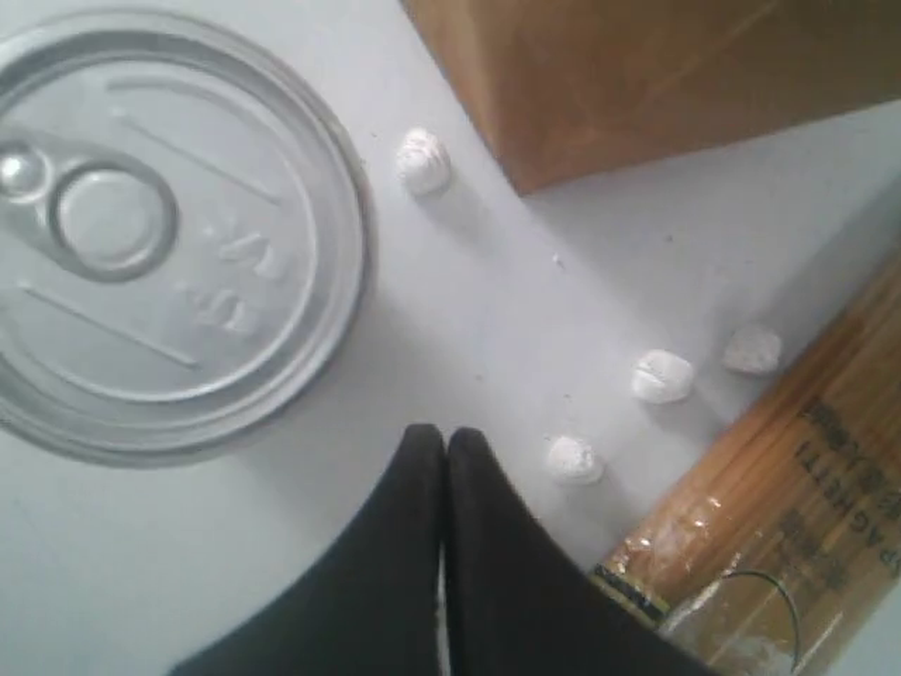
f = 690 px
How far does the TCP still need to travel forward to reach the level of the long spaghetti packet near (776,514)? 94 mm.
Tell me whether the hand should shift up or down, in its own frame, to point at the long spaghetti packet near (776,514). Down.
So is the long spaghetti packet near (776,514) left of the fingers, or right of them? Right.
